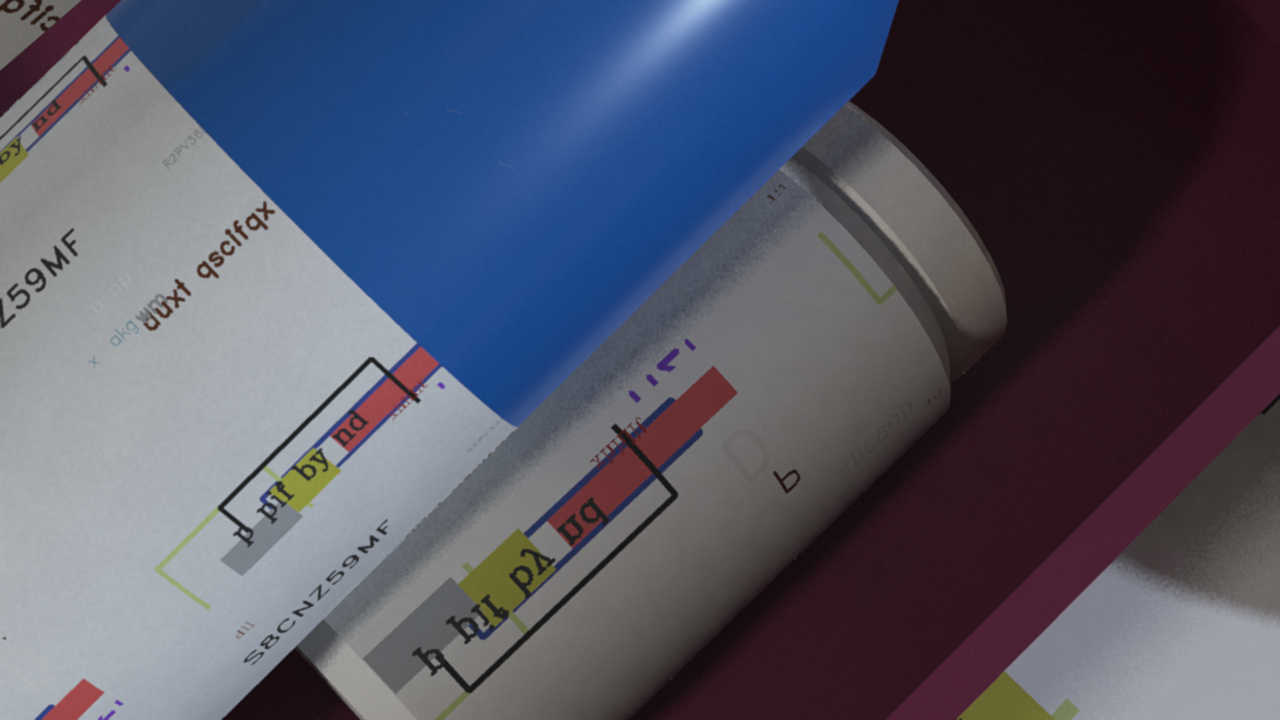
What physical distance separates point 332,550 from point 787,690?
140 mm

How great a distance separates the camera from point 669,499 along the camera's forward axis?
0.386 meters

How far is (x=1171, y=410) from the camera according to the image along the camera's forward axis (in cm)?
46.2

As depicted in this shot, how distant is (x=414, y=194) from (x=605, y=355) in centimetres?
8.4

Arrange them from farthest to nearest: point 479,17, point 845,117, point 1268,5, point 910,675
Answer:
point 1268,5 > point 910,675 > point 845,117 > point 479,17

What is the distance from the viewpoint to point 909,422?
0.411m

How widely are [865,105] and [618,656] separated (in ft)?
0.479

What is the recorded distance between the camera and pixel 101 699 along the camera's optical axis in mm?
322

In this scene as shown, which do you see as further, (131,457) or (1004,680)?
(1004,680)

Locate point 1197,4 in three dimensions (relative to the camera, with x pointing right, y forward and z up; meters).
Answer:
(0.118, 0.487, 0.075)

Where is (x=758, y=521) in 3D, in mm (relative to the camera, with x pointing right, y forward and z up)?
(20, 396, -28)

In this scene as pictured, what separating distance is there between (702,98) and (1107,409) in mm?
170

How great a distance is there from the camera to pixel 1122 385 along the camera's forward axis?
0.463 meters

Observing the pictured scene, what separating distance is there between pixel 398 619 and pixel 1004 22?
7.71 inches

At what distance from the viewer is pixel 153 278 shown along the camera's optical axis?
0.310m

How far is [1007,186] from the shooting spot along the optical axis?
0.475 metres

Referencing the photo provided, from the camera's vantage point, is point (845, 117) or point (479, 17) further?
point (845, 117)

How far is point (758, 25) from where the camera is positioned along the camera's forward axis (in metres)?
0.321

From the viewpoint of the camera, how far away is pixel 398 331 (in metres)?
0.317

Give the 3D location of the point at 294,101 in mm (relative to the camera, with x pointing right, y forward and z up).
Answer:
(-47, 311, 35)

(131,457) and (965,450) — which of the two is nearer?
(131,457)

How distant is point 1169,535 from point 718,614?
4.22 inches

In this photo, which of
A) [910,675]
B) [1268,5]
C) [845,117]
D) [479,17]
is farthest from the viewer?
[1268,5]
